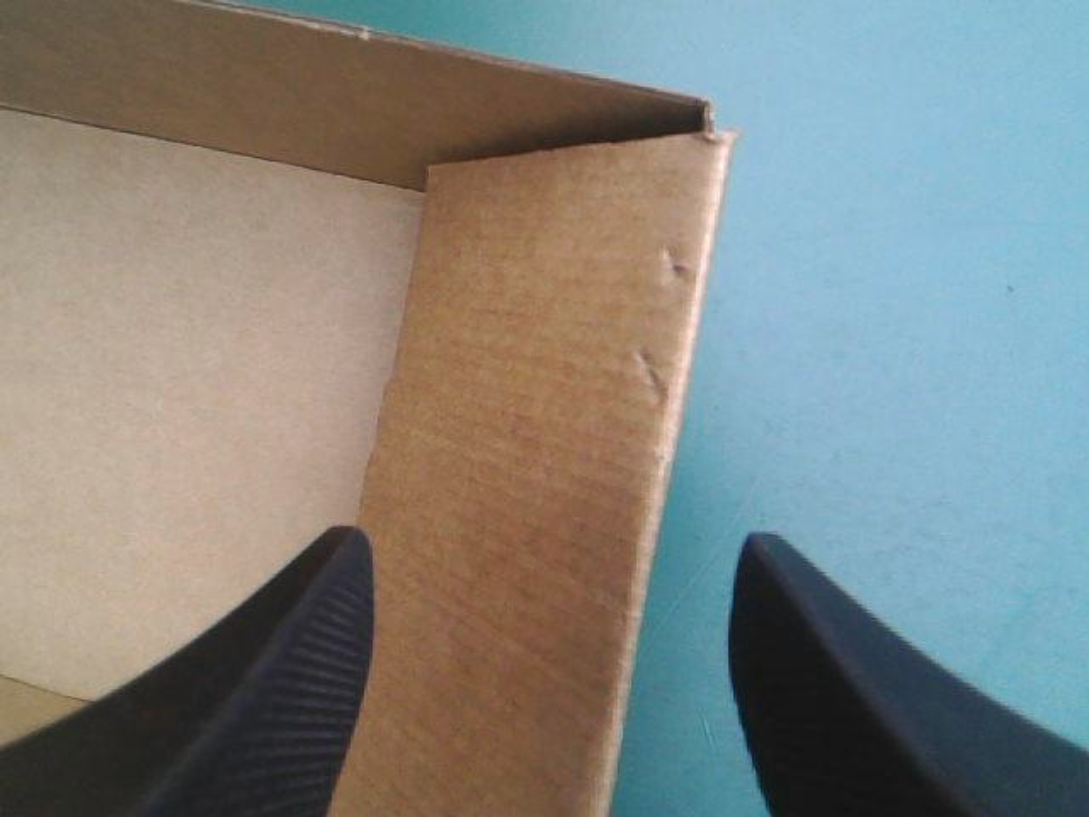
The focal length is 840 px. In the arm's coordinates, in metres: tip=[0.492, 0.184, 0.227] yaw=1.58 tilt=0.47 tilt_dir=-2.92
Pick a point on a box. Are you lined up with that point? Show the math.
Box: pixel (312, 254)
Going straight down, the gripper lands at: (570, 556)
Offset right in the image ~ -0.088 m
Offset up in the image ~ 0.080 m
Image right, in the arm's axes = (cos(yaw), sin(yaw)) = (cos(1.58), sin(1.58)) = (-0.009, 1.000)
Image up, in the arm's axes = (-sin(yaw), cos(yaw)) = (-1.000, -0.009)
Move = offset right * image right + offset up * image up = -0.088 * (-0.009, 1.000) + 0.080 * (-1.000, -0.009) = (-0.079, -0.089) m
Goal = tip + move = (0.492, 0.184) + (-0.079, -0.089) = (0.413, 0.095) m
Distance to move = sqrt((-0.079)**2 + (-0.089)**2) = 0.119 m
Lined up (within 0.02 m)? 0.119 >= 0.02, so no
